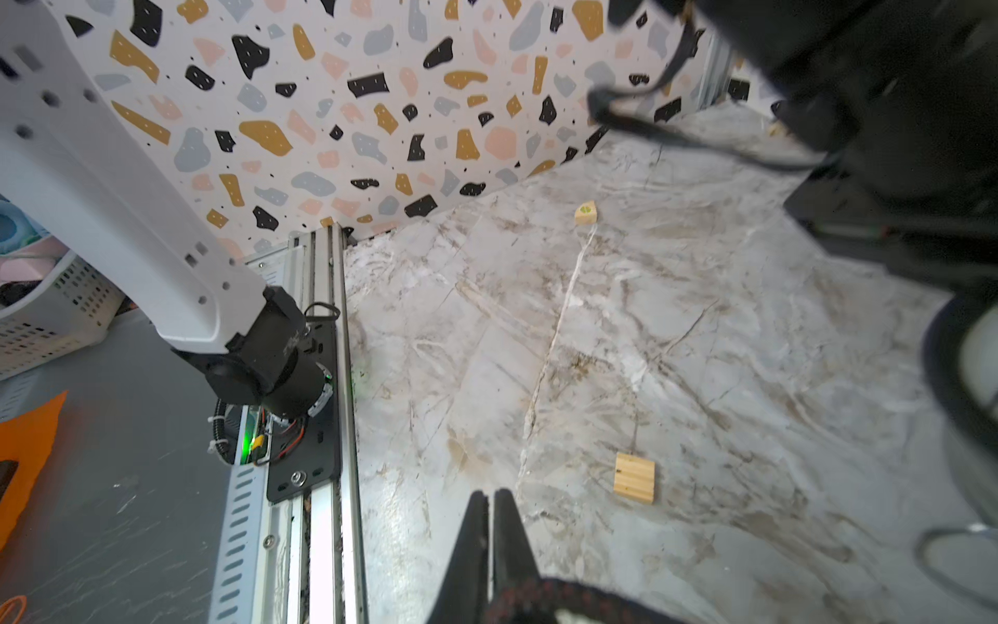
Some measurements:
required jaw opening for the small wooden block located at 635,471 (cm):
3.0
